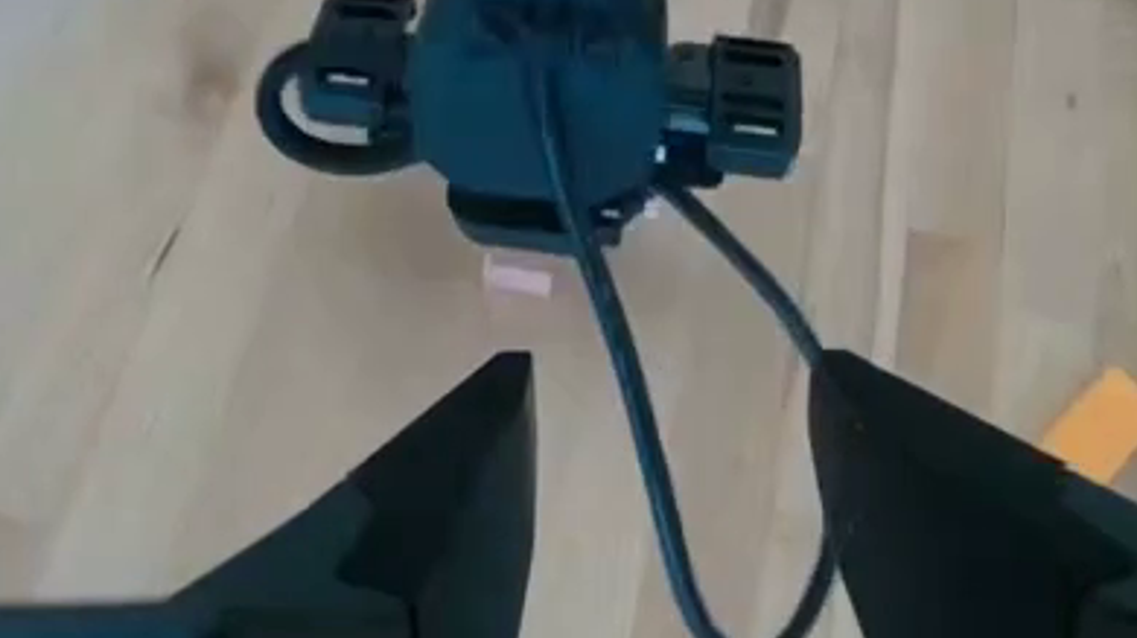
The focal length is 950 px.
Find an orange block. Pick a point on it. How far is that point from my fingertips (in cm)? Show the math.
Where the fingertips would meet: at (679, 402), depth ≈ 10.9 cm
Orange block: at (1097, 432), depth ≈ 42.0 cm
Forward = object depth − fingertip depth = 42.0 − 10.9 = 31.1 cm
Right of the fingertips ≈ 21.7 cm
Down from the fingertips ≈ 6.7 cm
Straight-line distance = √(forward² + right² + down²) = √(31.1² + 21.7² + 6.7²) = 38.5 cm
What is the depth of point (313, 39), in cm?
33.9
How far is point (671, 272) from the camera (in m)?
0.445
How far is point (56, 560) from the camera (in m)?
0.380
